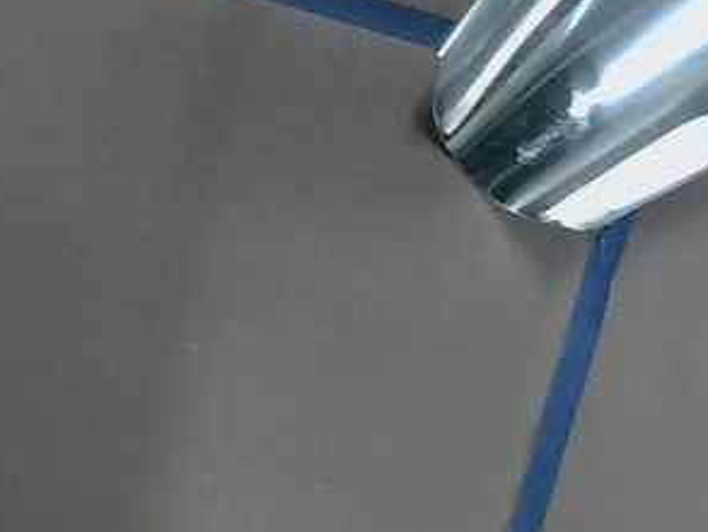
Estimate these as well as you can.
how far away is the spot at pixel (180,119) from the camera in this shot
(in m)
0.330 metres

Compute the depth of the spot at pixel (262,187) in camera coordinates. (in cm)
33.2 centimetres

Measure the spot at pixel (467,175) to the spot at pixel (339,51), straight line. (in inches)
2.1 inches

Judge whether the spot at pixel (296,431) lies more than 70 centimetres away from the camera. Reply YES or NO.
NO

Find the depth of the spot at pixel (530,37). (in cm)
31.6 centimetres

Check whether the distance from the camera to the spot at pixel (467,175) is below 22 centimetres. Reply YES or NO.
NO

